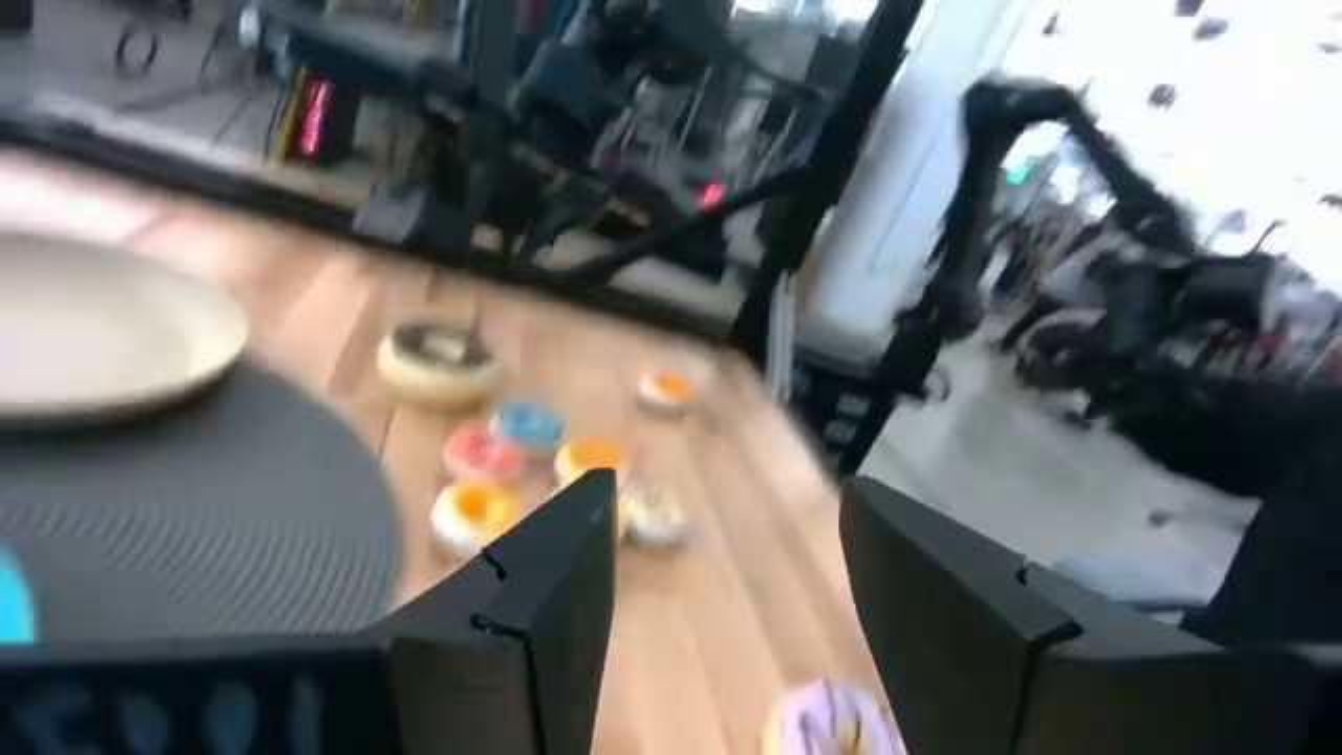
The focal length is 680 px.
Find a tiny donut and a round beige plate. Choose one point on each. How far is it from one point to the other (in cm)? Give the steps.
Tiny donut: pixel (472, 516), depth ≈ 34.9 cm
Round beige plate: pixel (122, 332), depth ≈ 38.7 cm
Difference in the image plane ≈ 23.6 cm
Depth difference = 38.7 − 34.9 = 3.8 cm
Total distance = √(difference in the image plane² + depth difference²) = √(23.6² + 3.8²) = 23.9 cm
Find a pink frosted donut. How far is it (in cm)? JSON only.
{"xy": [827, 722], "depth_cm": 29.8}
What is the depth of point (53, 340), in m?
0.36
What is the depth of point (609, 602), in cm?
9.2
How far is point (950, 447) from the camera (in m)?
2.61
